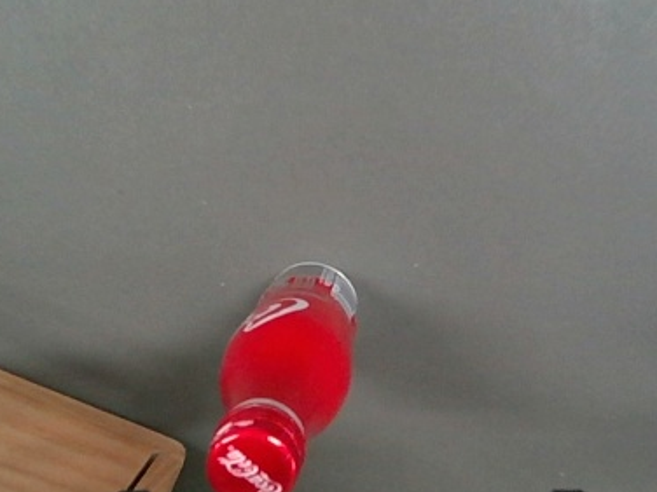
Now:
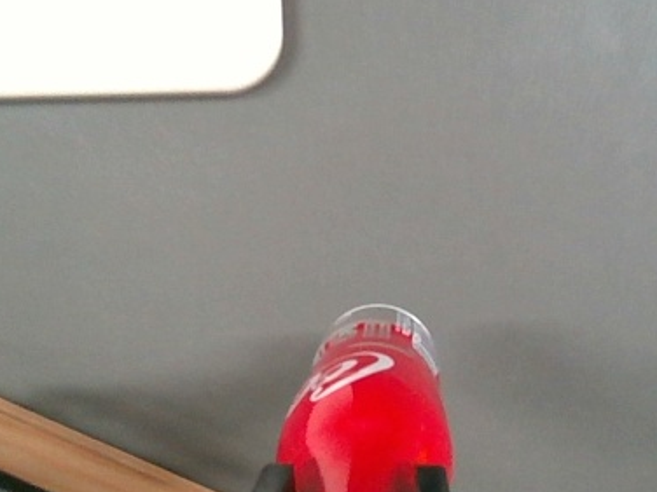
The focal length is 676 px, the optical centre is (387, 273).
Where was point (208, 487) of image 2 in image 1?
[66, 395]
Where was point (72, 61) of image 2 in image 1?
out of view
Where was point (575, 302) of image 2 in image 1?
[487, 173]
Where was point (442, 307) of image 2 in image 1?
[333, 179]
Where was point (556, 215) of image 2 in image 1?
[464, 68]
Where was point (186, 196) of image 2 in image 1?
[19, 41]
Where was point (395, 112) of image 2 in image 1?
out of view
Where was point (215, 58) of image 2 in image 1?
out of view
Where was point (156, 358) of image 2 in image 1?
out of view
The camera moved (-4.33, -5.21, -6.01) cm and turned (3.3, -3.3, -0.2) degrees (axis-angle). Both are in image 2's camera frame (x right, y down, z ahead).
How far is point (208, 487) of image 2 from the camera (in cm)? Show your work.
In image 1: (66, 395)
Lens distortion: small
Without the rotation = (66, 395) rotated by (-3.3, 3.3, 0.2) degrees = (109, 431)
Shift in x = 109 - 208 = -99 px
Pixels from centre = 109 - 387 = -278 px
Depth = (focal length * move right - pixels from centre * move ahead) / shift = (676 * (-4.33) - (-278) * (-6.01)) / (-99) = (-2927.08 - 1670.78) / (-99) = -4597.86 / (-99) = 46.4 cm
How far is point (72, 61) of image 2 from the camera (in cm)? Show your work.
In image 1: out of view, so can't triangulate
Estimated depth ~ 40.5 cm
